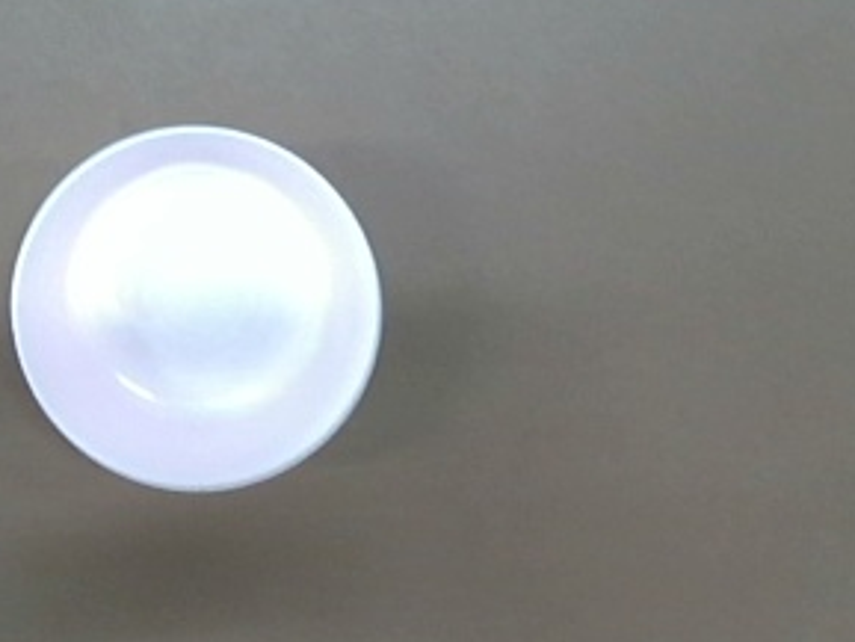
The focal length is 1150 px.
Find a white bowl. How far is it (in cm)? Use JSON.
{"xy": [196, 297], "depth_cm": 41.0}
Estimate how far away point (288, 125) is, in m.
0.40
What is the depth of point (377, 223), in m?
0.41
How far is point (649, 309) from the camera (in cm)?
42.8
